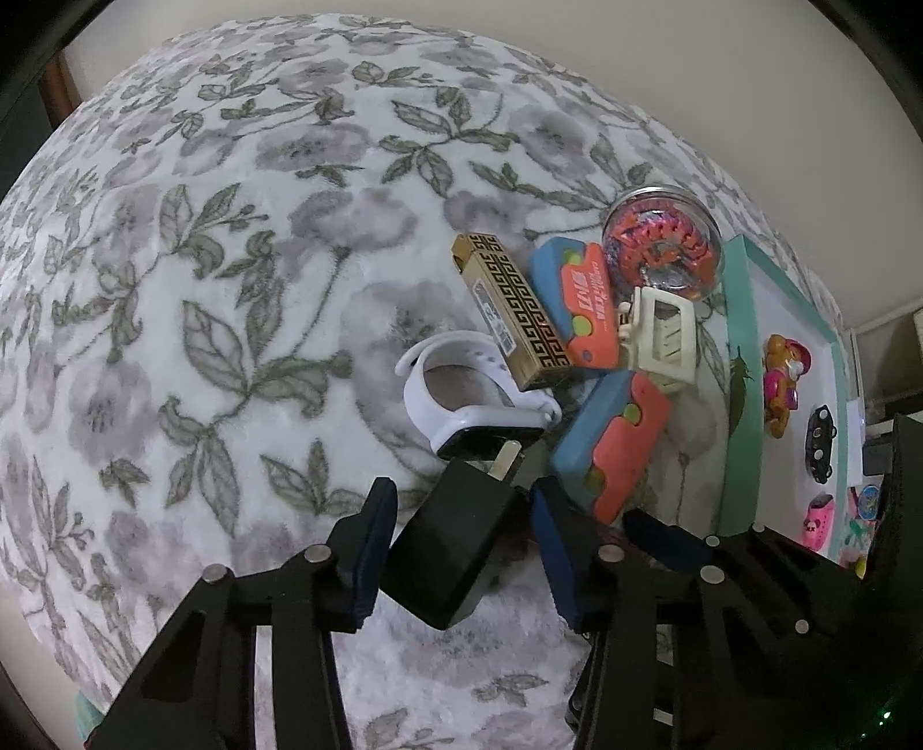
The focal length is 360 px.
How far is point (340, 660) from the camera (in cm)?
11.8
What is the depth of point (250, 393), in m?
0.134
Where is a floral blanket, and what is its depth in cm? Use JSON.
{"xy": [225, 246], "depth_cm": 14.3}
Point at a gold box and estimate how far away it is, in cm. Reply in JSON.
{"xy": [536, 357], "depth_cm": 12.8}
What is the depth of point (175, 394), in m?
0.125
